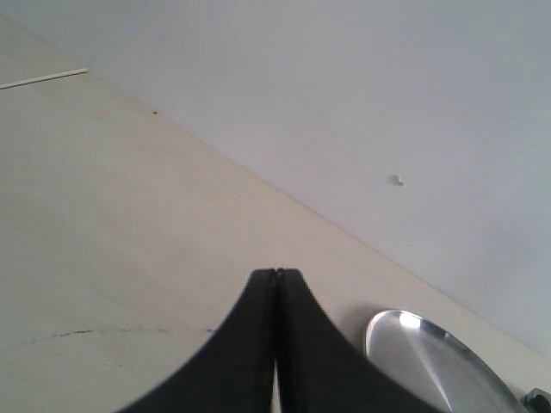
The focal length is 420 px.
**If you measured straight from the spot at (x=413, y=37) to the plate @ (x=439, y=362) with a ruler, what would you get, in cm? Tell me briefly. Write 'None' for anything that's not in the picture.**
About 43.4 centimeters, straight-line.

